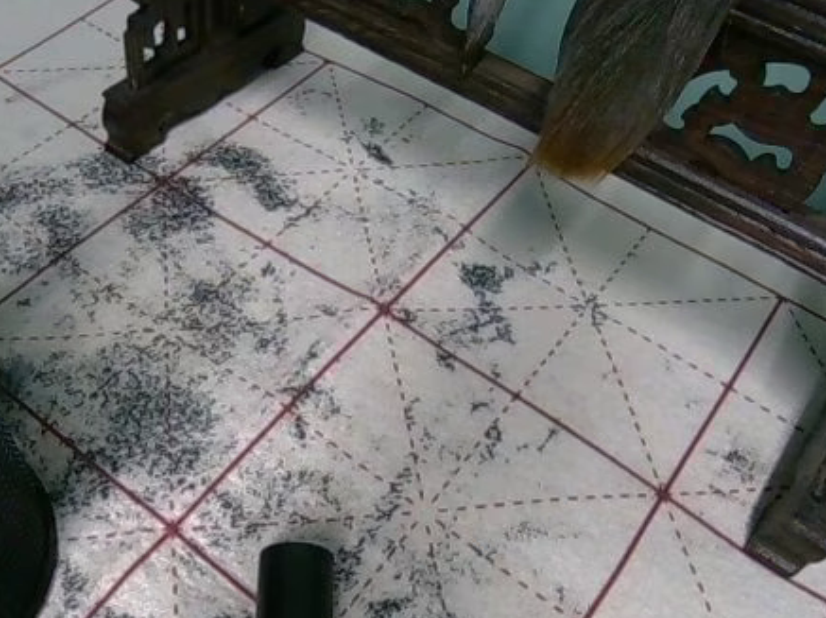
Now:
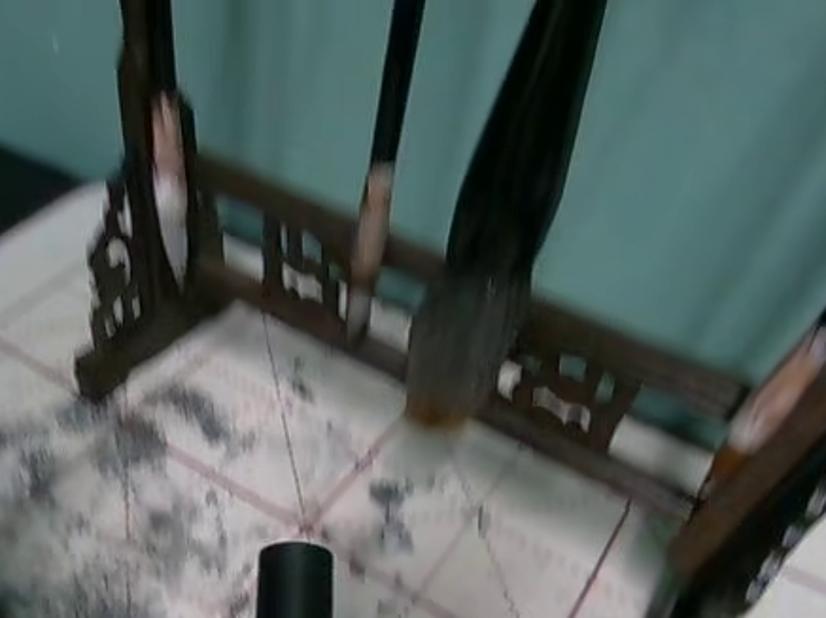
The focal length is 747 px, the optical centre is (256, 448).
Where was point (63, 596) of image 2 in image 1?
[88, 374]
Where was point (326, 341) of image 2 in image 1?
[424, 73]
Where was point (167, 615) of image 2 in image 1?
[214, 400]
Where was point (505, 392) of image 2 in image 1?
[676, 122]
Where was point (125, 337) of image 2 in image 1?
[167, 71]
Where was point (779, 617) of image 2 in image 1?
out of view
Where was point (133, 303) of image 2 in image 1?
[178, 31]
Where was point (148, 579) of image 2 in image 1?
[191, 359]
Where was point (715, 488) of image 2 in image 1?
out of view
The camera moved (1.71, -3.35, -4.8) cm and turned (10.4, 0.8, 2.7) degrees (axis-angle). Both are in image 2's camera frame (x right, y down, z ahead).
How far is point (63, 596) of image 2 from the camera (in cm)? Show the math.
In image 1: (88, 374)
Lens distortion: small
Corrected for the turn = (88, 374) rotated by (-10.4, -0.8, -2.7) degrees = (77, 518)
Disparity in y = 518 − 596 = -78 px
Pixels from centre = 518 − 448 = 70 px
Depth = (focal length × move down − pixels from centre × move ahead) / disparity = (747 × (-3.35) − 70 × (-4.8)) / (-78) = (-2502.45 − (-336)) / (-78) = -2166.45 / (-78) = 27.8 cm
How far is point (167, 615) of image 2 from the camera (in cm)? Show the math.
In image 1: (214, 400)
Lens distortion: small
Corrected for the turn = (214, 400) rotated by (-10.4, -0.8, -2.7) degrees = (204, 538)
Disparity in y = 538 − 615 = -77 px
Pixels from centre = 538 − 448 = 90 px
Depth = (focal length × move down − pixels from centre × move ahead) / disparity = (747 × (-3.35) − 90 × (-4.8)) / (-77) = (-2502.45 − (-432)) / (-77) = -2070.45 / (-77) = 26.9 cm
